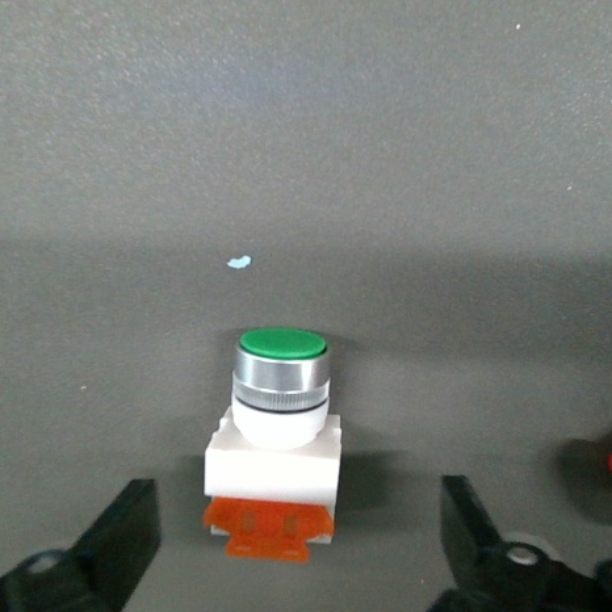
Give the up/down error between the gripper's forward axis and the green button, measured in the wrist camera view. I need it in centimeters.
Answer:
up by 5.7 cm
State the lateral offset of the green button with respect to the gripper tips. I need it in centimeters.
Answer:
left by 0.2 cm
